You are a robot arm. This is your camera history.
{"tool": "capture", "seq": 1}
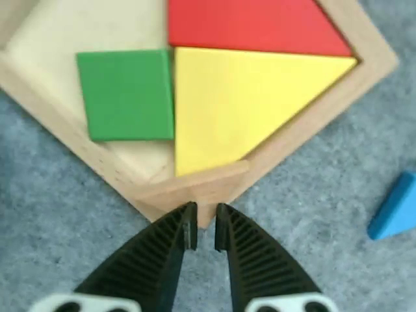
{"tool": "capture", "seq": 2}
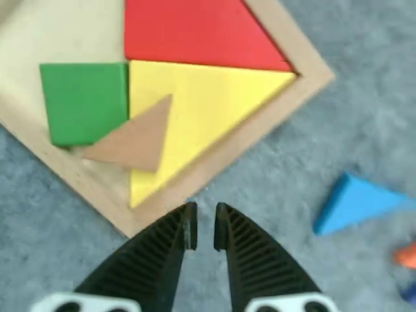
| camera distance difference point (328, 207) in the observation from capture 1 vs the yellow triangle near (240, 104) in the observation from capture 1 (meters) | 0.02 |
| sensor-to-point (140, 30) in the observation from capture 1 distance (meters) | 0.11 |
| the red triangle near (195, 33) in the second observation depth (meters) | 0.12 |
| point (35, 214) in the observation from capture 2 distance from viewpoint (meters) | 0.15 |
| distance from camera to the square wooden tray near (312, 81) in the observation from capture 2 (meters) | 0.12 |
